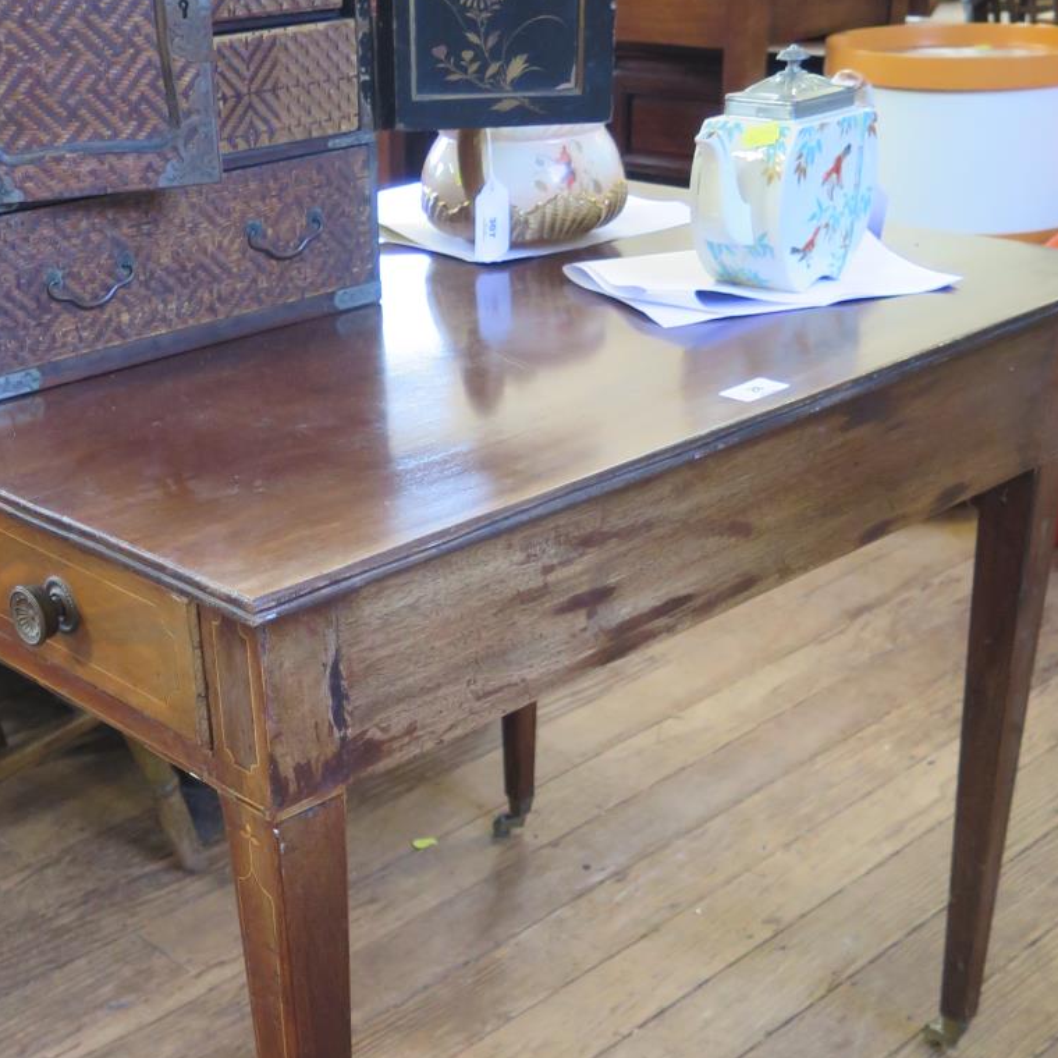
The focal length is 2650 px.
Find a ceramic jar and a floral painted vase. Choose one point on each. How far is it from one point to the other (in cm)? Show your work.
Ceramic jar: at (784, 181), depth ≈ 211.5 cm
Floral painted vase: at (533, 181), depth ≈ 235.6 cm
Difference across the image ≈ 19.6 cm
Depth difference = 235.6 - 211.5 = 24.1 cm
Total distance = √(difference across the image² + depth difference²) = √(19.6² + 24.1²) = 31.1 cm
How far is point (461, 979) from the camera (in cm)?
279.5
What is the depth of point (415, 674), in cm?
184.4
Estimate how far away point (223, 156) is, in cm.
209.7
